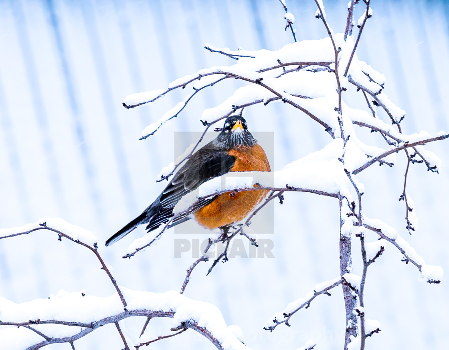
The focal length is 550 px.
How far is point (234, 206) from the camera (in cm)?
62.3
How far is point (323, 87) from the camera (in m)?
0.53
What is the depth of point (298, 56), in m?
0.52
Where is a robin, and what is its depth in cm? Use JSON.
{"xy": [203, 171], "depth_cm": 68.5}
